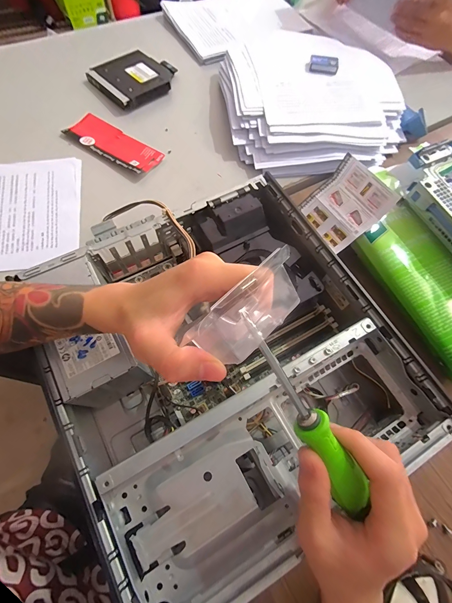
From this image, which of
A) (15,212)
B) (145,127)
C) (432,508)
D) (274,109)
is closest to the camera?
(432,508)

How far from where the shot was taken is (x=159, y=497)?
0.244m

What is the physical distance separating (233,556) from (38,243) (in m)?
0.473

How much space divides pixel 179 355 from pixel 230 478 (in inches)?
7.10

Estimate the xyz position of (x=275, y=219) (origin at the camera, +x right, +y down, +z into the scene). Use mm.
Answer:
(66, -106, 370)

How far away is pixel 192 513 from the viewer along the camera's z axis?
9.45 inches

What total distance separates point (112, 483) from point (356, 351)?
0.285m

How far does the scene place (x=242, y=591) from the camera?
203mm

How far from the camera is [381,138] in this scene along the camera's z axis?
51.5 cm

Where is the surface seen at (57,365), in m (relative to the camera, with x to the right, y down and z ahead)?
(-0.165, 0.064, 0.269)

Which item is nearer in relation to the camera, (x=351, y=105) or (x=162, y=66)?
(x=351, y=105)

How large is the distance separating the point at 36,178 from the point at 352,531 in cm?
61.7

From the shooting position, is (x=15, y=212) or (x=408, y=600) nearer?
(x=408, y=600)

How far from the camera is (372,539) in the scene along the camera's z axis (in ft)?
0.521

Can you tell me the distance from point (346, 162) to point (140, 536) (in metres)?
0.519

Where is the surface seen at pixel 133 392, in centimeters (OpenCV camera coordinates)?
(-11.7, 11.8, 34.6)

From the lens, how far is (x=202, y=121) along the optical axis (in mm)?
557

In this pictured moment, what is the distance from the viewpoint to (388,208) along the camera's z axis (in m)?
0.390

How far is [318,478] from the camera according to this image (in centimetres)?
16.8

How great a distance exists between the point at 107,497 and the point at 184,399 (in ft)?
0.414

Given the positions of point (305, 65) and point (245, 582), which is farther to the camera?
point (305, 65)

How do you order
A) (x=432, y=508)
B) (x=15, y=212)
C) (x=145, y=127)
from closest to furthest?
(x=432, y=508)
(x=15, y=212)
(x=145, y=127)

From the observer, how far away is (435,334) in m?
0.344
